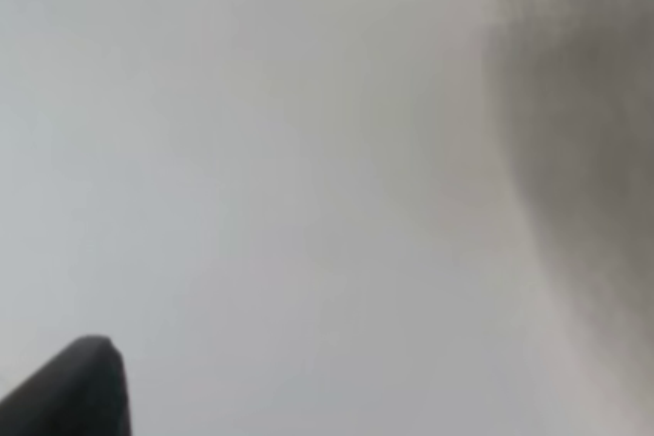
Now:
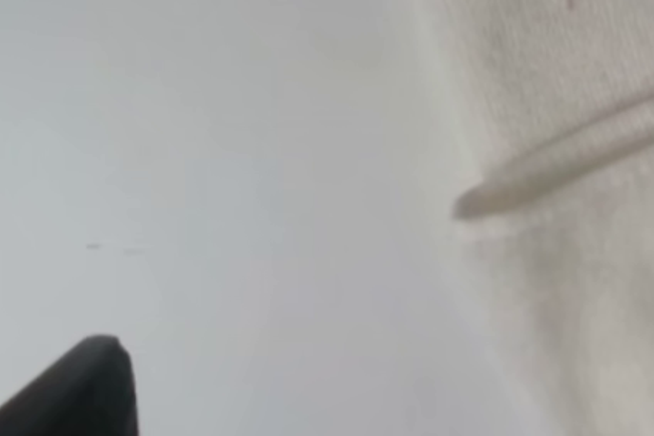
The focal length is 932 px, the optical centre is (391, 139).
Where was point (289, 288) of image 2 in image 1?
[202, 88]
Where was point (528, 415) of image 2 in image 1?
[507, 293]
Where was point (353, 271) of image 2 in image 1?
[293, 71]
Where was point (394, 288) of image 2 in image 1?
[345, 100]
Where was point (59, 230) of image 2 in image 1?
out of view
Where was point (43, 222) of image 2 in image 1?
out of view
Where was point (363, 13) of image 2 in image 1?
out of view
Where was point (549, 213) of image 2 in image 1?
out of view
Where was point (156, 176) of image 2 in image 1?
out of view
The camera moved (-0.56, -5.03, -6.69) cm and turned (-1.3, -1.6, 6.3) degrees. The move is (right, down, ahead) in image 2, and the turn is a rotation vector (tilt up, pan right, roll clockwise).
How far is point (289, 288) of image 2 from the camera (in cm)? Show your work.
In image 1: (202, 88)
Lens distortion: small
Without the rotation = (202, 88) rotated by (1.3, 1.6, -6.3) degrees = (223, 87)
Disparity in y = 87 - 288 = -201 px
Pixels from centre = 87 - 139 = -52 px
Depth = (focal length * move down - pixels from centre * move ahead) / disparity = (932 * (-5.03) - (-52) * (-6.69)) / (-201) = (-4687.96 - 347.88) / (-201) = -5035.84 / (-201) = 25.1 cm
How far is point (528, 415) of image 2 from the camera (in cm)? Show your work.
In image 1: (507, 293)
Lens distortion: small
Without the rotation = (507, 293) rotated by (1.3, 1.6, -6.3) degrees = (548, 257)
Disparity in y = 257 - 415 = -158 px
Pixels from centre = 257 - 139 = 118 px
Depth = (focal length * move down - pixels from centre * move ahead) / disparity = (932 * (-5.03) - 118 * (-6.69)) / (-158) = (-4687.96 - (-789.42)) / (-158) = -3898.54 / (-158) = 24.7 cm
